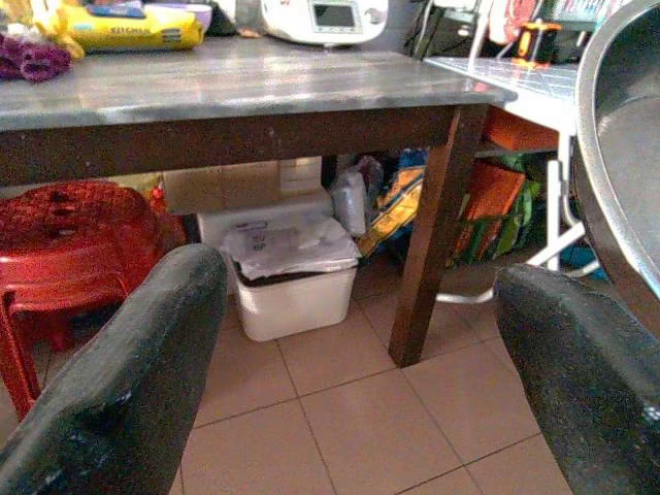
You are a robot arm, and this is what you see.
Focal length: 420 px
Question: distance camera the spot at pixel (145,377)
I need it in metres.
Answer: 0.061 metres.

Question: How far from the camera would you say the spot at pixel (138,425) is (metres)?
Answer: 0.060 metres.

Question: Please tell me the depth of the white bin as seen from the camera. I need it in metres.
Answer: 0.999 metres.

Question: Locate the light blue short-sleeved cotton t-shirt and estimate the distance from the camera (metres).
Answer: I can't spot any light blue short-sleeved cotton t-shirt.

